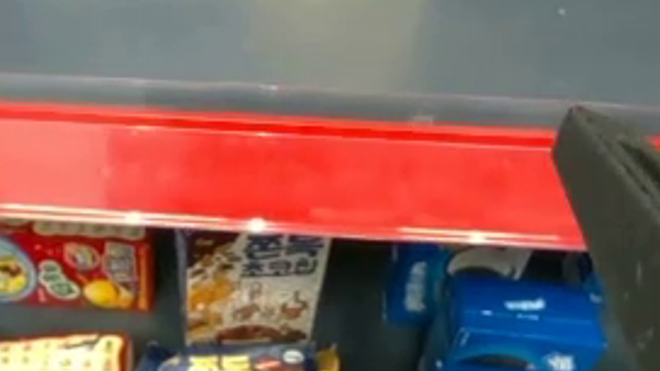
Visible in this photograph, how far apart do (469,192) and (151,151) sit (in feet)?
0.310

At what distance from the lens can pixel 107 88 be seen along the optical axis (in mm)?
233

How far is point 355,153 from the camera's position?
0.238 metres

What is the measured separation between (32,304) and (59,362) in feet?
0.448

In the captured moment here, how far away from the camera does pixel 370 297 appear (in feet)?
2.186

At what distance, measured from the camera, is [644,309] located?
0.112m

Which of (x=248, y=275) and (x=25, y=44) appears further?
(x=248, y=275)

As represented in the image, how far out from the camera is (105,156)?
23.3 centimetres

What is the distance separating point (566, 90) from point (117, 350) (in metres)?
0.353

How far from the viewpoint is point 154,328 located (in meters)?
0.626

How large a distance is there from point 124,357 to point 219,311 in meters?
0.090

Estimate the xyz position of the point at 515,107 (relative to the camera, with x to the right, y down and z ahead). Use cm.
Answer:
(5.3, -2.3, 25.2)

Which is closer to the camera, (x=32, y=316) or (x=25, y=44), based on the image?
(x=25, y=44)

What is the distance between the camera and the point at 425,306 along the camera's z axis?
635 millimetres

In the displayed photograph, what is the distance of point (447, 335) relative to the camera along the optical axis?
21.41 inches

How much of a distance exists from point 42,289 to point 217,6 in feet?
1.355

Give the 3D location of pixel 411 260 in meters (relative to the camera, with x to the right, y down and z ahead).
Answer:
(0.056, 0.055, 0.609)

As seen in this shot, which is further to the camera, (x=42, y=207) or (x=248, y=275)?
(x=248, y=275)

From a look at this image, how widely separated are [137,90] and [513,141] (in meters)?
0.110

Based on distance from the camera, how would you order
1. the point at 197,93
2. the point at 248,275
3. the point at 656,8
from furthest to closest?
the point at 248,275
the point at 656,8
the point at 197,93

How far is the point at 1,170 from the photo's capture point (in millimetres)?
233

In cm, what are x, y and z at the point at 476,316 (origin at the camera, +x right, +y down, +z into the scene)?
(8.8, 8.2, 52.7)

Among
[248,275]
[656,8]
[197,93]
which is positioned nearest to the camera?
[197,93]
